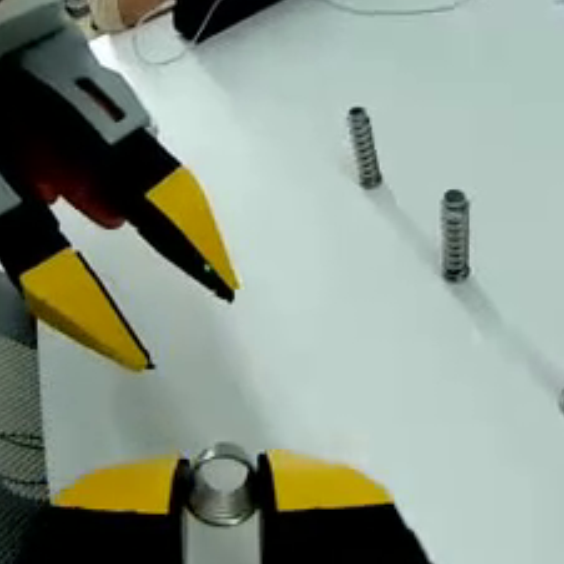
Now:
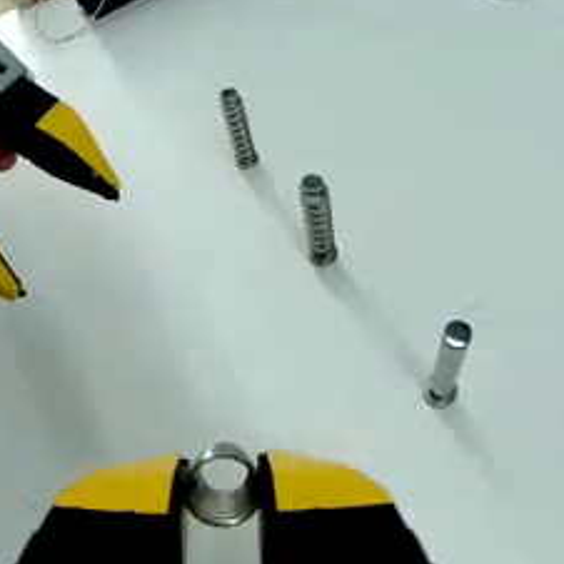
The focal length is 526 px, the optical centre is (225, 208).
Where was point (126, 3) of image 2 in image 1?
[225, 28]
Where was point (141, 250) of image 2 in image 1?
[265, 269]
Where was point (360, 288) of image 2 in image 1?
[492, 302]
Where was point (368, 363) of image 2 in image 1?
[503, 377]
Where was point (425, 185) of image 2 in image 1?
[545, 203]
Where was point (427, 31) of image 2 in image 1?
[529, 53]
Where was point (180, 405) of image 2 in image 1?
[315, 423]
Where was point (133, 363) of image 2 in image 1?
[263, 381]
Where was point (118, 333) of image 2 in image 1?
[246, 351]
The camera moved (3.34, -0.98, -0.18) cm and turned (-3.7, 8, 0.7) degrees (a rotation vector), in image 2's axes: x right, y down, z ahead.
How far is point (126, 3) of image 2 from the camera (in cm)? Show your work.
Match in image 1: (225, 28)
Lens distortion: too large to triangulate
Estimated depth: about 64.1 cm
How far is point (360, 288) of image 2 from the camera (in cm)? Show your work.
Match in image 1: (492, 302)
Lens distortion: too large to triangulate
Estimated depth: about 27.3 cm
